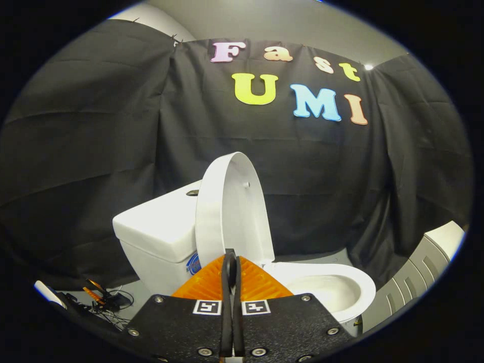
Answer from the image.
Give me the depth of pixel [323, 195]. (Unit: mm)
1024 mm
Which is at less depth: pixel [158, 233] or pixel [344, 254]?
pixel [158, 233]
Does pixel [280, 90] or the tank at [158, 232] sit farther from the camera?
pixel [280, 90]
